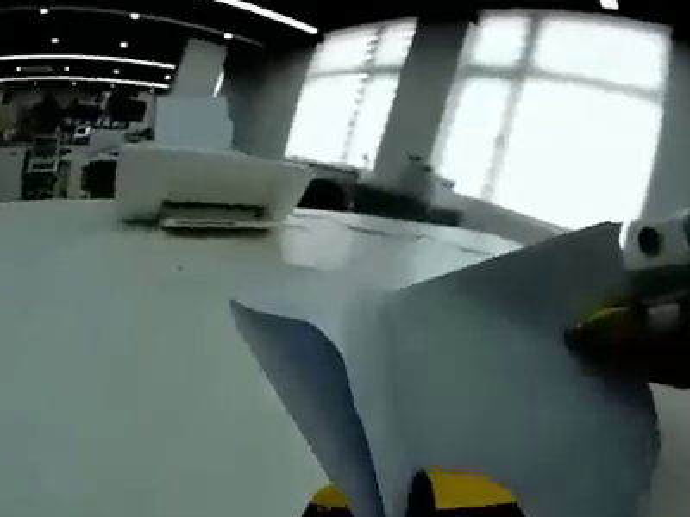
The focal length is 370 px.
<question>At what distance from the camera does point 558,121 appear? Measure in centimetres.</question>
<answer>approximately 223.8 centimetres</answer>
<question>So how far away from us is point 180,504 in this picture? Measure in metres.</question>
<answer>approximately 0.136 metres</answer>
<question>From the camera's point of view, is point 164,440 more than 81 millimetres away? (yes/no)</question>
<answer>yes</answer>
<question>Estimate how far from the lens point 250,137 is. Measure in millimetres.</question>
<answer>approximately 5695 millimetres</answer>
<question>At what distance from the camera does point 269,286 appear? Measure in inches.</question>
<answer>approximately 18.1 inches</answer>
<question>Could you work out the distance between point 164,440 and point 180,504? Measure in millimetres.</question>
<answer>approximately 48 millimetres</answer>
